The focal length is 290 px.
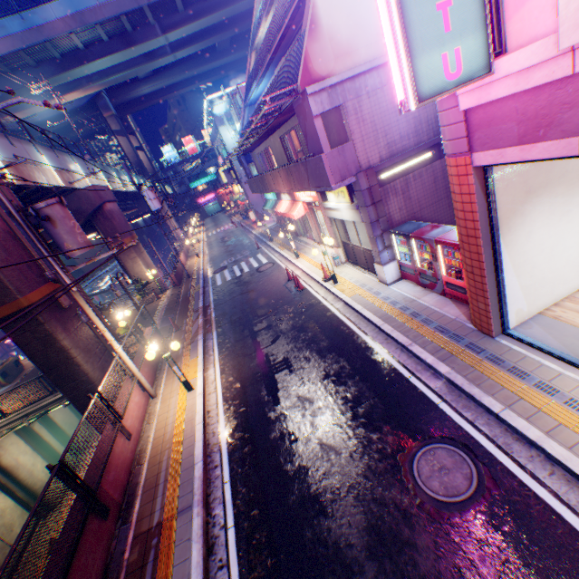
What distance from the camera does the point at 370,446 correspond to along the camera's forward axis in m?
6.29

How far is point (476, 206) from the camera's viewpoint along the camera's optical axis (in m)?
5.94

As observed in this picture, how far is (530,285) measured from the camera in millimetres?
7085

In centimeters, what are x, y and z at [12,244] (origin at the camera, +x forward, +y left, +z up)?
(996, 954, 155)

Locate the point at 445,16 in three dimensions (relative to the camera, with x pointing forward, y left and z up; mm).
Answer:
(3799, -2041, 3571)

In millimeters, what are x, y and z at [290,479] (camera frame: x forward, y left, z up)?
(6317, -18, -4146)

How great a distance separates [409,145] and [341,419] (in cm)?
921

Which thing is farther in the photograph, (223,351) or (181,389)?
(223,351)

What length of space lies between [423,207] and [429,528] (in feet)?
32.1

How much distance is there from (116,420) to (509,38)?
11.6m

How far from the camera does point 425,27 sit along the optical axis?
377 cm

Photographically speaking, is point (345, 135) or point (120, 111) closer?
point (345, 135)

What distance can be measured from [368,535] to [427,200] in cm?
1039

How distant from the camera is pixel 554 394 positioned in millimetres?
5558

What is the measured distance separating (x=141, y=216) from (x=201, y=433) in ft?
171

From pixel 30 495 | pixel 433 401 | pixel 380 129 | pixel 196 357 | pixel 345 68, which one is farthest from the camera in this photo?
pixel 30 495

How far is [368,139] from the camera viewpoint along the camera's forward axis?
965 cm

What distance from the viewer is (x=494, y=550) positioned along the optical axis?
4224 millimetres

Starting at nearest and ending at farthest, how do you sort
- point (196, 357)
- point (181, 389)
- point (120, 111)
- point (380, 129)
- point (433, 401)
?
point (433, 401) → point (380, 129) → point (181, 389) → point (196, 357) → point (120, 111)

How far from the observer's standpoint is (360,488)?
5623mm

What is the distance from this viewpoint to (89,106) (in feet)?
147

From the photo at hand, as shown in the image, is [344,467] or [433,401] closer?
[344,467]

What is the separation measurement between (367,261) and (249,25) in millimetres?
45093
